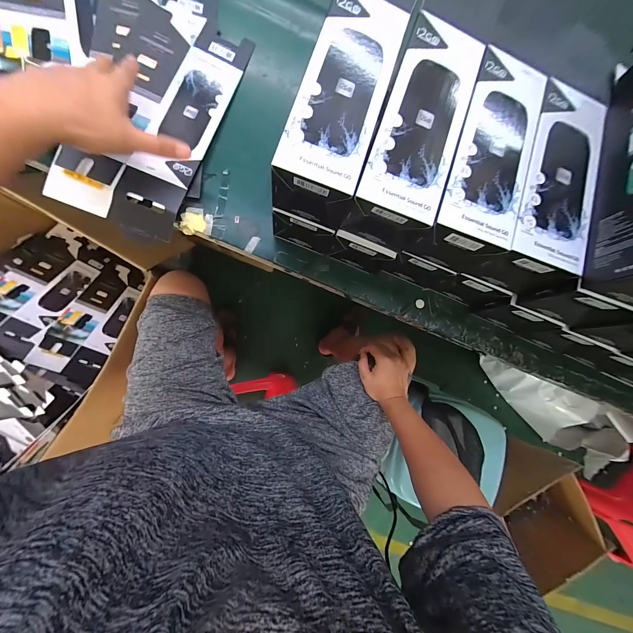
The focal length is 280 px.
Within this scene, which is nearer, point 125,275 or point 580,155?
point 580,155

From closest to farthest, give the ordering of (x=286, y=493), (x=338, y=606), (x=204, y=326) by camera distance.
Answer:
(x=338, y=606)
(x=286, y=493)
(x=204, y=326)

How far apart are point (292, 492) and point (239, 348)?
80.1 centimetres

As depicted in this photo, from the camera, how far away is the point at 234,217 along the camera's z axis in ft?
1.222

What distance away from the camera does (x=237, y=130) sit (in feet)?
1.261

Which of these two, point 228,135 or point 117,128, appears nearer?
point 117,128

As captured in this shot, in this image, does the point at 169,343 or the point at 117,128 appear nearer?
the point at 117,128

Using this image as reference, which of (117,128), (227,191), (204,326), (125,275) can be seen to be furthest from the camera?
(125,275)

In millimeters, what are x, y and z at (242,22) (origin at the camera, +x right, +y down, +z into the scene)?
(-109, -437, 412)

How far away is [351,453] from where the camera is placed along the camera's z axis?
20.64 inches

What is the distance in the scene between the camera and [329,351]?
104.1 centimetres

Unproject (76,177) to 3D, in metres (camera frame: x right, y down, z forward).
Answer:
(-0.282, -0.163, 0.327)

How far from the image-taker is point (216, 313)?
1.010 m

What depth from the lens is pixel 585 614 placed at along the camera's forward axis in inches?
49.75

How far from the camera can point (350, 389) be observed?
22.66 inches

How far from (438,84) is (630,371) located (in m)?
0.461

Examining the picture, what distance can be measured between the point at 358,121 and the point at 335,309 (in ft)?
2.737

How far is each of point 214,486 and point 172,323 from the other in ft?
1.138

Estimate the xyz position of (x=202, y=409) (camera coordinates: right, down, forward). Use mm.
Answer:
(-206, 168, 502)

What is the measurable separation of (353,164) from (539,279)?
23.1 centimetres

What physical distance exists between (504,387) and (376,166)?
127.1 cm

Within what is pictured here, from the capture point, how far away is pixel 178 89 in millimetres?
370

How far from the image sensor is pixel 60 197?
0.328 metres
